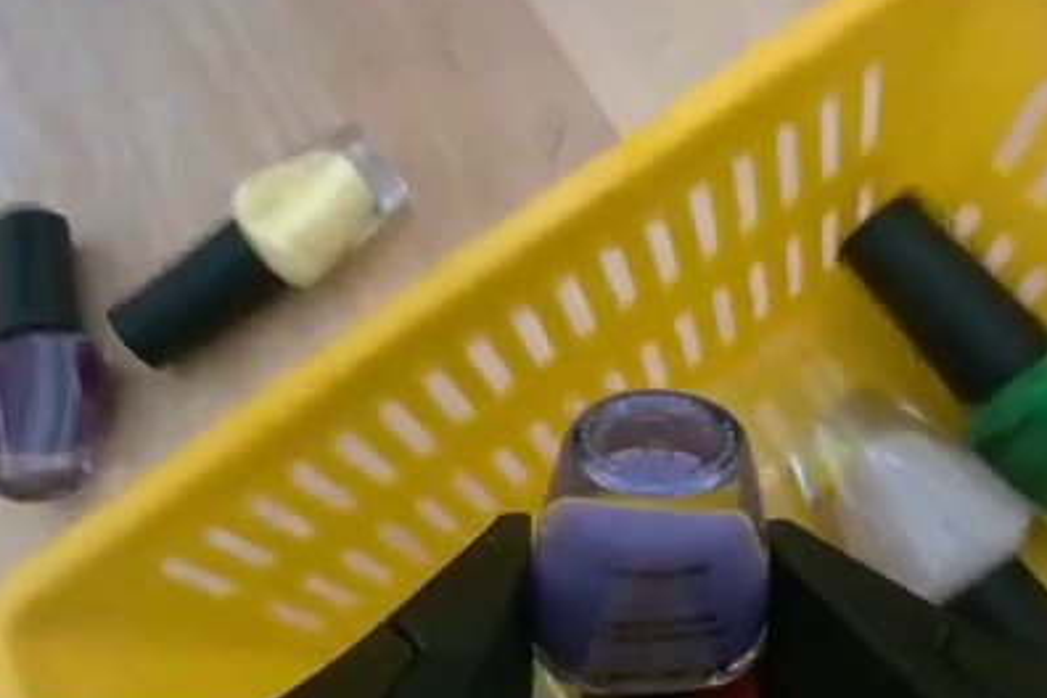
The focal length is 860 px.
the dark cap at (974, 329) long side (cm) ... 3.1
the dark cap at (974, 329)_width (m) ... 0.014
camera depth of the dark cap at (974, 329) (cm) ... 12.2
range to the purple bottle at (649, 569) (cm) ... 8.0
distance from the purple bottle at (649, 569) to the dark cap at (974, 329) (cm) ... 7.1
